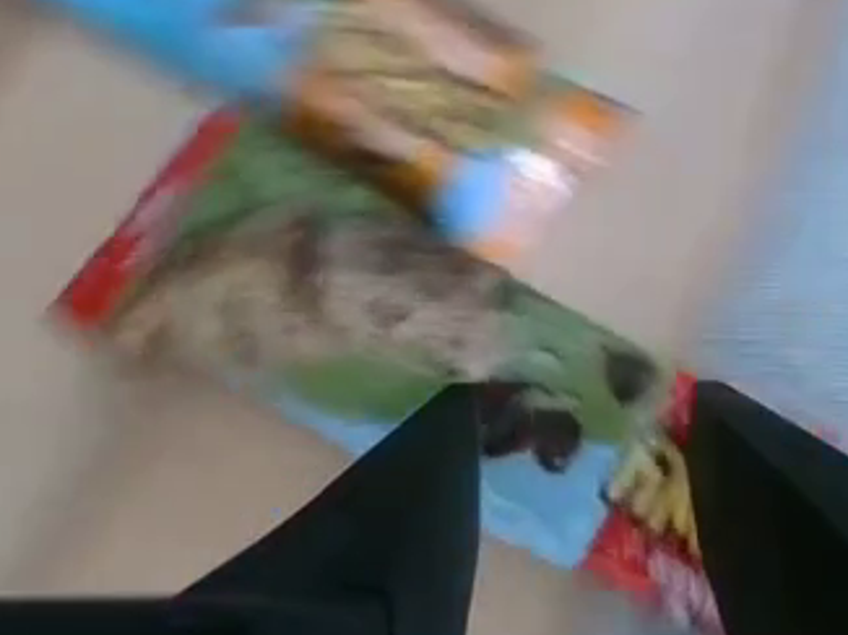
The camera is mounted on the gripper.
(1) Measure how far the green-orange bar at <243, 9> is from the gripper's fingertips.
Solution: 8.9 cm
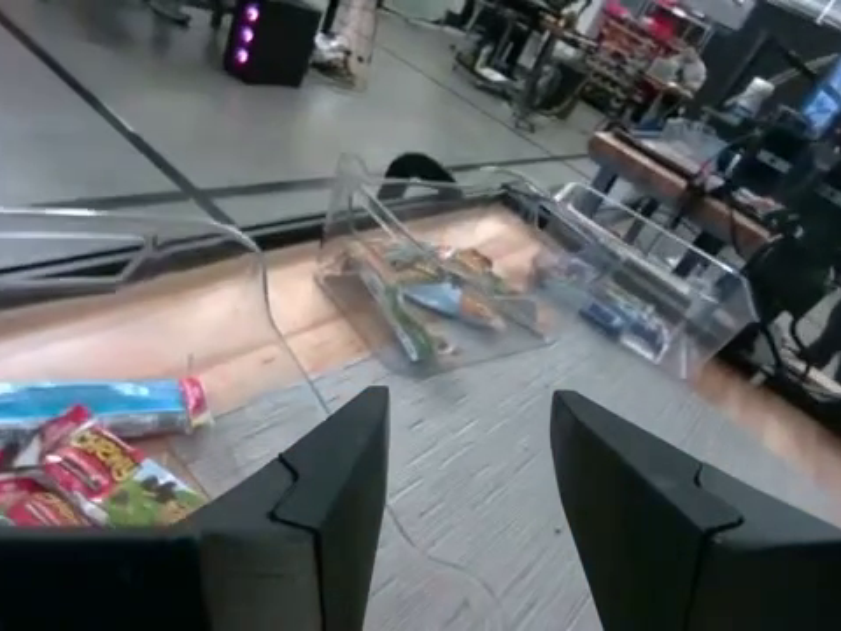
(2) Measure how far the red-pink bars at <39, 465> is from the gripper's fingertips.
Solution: 24.2 cm
